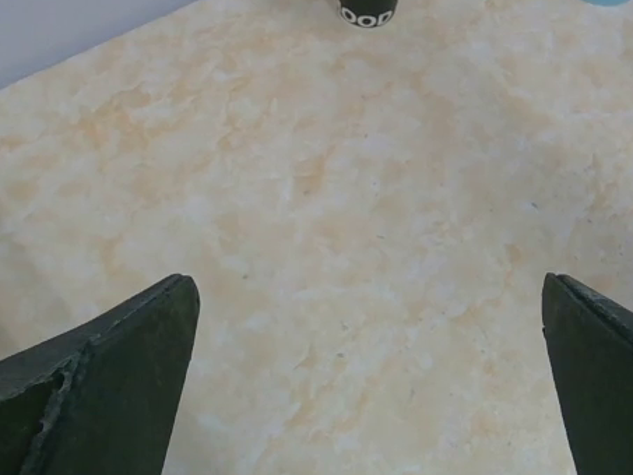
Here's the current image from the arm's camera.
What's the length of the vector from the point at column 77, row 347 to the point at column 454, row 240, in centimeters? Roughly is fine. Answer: Roughly 49 cm.
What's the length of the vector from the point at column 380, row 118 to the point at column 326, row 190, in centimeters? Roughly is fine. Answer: Roughly 10 cm.
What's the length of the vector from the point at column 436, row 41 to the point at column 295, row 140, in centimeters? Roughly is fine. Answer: Roughly 20 cm.
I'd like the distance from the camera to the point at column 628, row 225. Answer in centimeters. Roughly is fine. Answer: Roughly 57 cm.
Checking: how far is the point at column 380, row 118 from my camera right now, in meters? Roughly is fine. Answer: Roughly 0.62 m.
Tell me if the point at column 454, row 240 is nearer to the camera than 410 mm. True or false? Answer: False.
